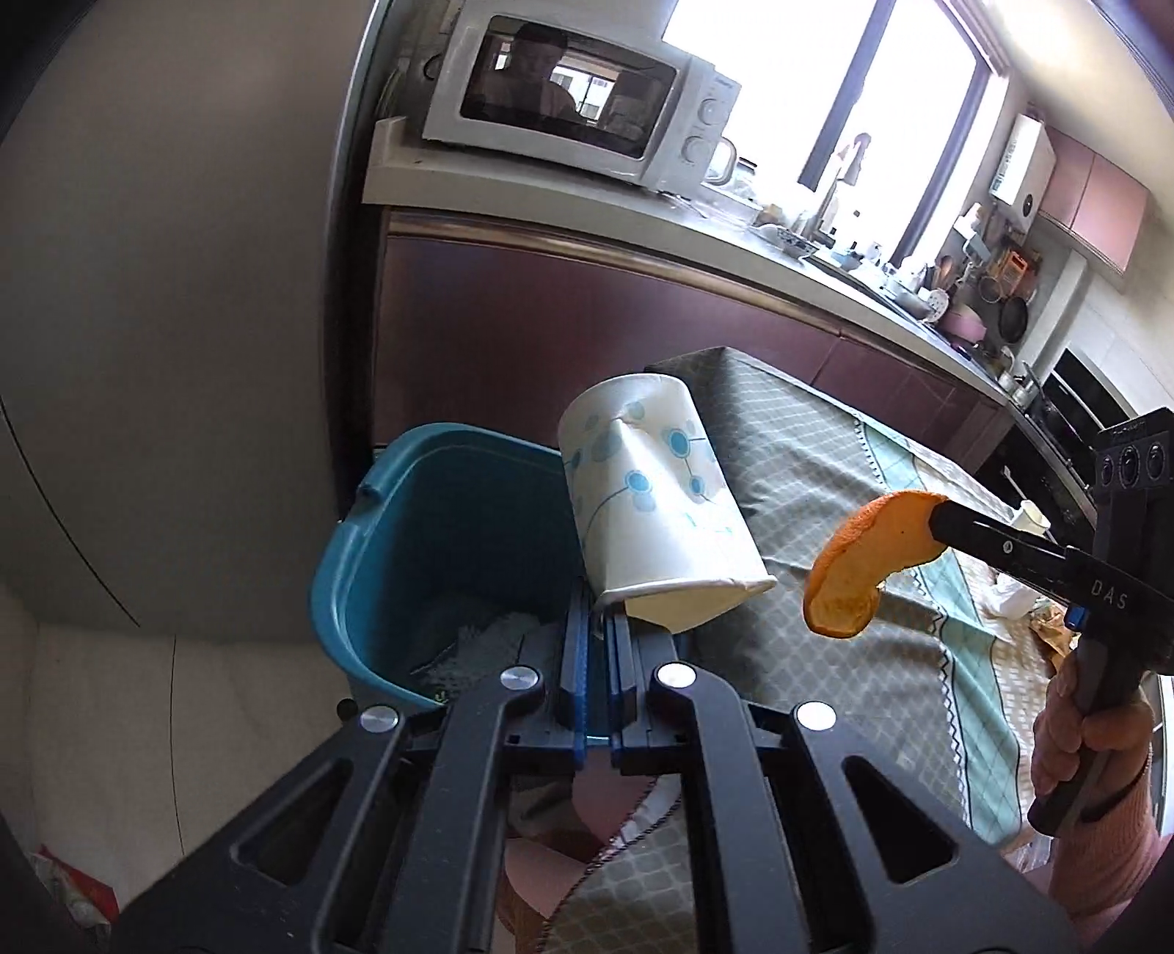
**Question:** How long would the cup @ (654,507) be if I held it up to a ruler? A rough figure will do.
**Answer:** Approximately 8 cm

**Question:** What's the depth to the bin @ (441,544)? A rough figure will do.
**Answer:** Approximately 35 cm

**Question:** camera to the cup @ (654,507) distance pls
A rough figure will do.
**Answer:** Approximately 12 cm

